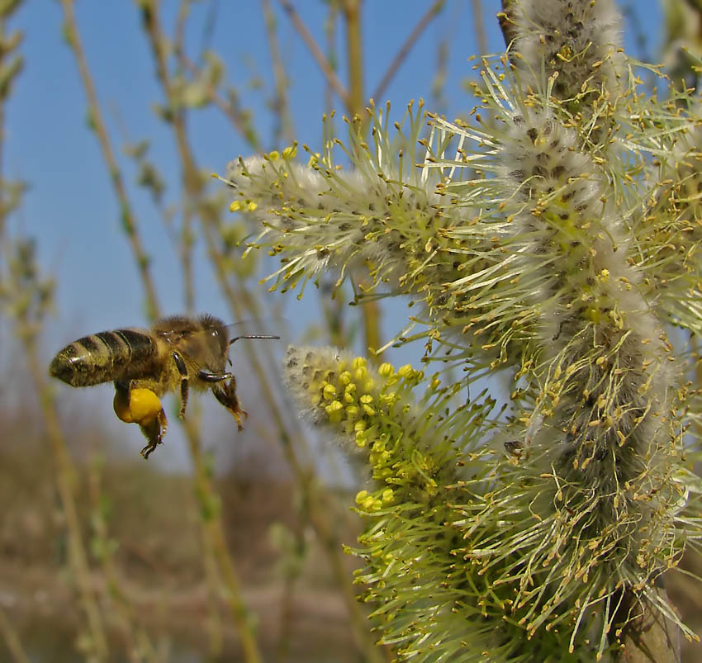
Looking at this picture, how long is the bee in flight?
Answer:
Approximately 0.6 inches.
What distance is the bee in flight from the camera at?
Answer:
Roughly 2.9 inches.
